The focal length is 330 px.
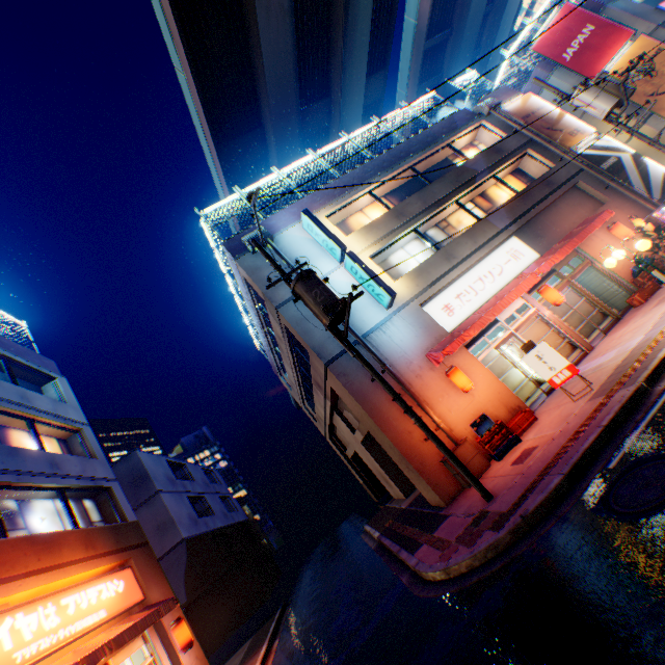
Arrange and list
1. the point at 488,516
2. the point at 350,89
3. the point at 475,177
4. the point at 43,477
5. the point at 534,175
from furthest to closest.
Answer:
1. the point at 350,89
2. the point at 534,175
3. the point at 475,177
4. the point at 43,477
5. the point at 488,516

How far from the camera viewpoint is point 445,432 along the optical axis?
10516 millimetres

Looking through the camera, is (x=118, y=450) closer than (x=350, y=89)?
No

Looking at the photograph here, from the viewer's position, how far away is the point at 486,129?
1819 cm

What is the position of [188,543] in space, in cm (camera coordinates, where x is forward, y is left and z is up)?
(1795, 777, -1142)

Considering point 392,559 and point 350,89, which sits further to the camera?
point 350,89

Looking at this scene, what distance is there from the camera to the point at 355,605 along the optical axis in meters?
9.45

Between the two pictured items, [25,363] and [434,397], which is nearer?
[434,397]

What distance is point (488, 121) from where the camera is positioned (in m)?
18.2

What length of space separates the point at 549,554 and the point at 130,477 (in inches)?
837

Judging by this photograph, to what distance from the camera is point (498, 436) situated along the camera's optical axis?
9.88 metres

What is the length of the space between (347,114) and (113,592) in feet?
110

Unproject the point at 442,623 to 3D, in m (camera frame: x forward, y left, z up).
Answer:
(5.54, -1.82, -4.85)

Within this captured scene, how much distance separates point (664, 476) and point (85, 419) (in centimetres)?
1942

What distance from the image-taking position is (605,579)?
12.6 ft

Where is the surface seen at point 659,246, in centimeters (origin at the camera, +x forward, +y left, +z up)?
(1330, -1307, 343)

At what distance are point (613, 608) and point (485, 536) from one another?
312 centimetres

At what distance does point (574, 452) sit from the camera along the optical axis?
653cm

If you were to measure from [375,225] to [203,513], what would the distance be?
2415cm

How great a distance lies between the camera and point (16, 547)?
8148 millimetres

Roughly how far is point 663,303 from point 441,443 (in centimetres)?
864

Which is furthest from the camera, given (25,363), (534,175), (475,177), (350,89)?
(350,89)

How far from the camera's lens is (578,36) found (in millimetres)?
19266
